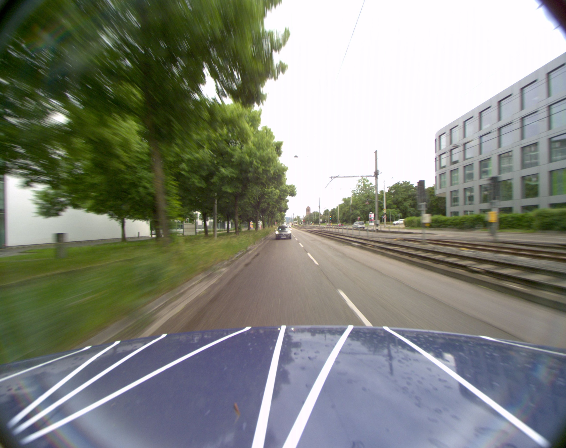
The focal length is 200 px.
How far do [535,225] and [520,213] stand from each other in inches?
151

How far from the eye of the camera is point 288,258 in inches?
383

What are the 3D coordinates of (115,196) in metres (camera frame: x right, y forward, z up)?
(-10.42, 12.26, 1.81)

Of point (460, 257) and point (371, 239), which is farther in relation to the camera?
point (371, 239)

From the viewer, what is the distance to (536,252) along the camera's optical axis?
8203mm

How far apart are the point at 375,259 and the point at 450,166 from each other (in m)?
37.3

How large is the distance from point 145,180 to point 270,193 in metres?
12.5

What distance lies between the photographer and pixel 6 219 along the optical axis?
21.8m

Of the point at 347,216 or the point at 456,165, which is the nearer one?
the point at 456,165

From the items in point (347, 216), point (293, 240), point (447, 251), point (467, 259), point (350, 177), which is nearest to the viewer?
point (467, 259)

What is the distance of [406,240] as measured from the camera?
14799mm

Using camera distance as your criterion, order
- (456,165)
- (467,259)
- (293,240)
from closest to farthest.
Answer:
(467,259), (293,240), (456,165)

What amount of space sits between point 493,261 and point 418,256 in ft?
7.74

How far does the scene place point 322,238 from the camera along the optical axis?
20913 mm

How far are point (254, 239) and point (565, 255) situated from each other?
1616 centimetres

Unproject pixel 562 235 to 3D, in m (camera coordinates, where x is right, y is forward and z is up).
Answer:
(21.69, 15.48, -0.73)

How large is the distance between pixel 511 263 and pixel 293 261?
7.61 m

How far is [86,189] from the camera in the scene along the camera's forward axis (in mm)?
13886

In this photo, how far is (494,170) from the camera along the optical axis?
88.2 ft

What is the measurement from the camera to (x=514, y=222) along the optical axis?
66.5 ft

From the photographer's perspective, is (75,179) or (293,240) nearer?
(75,179)

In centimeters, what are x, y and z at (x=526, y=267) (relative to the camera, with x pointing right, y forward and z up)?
(762, 626, -131)

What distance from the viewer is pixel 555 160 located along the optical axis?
21.1 m
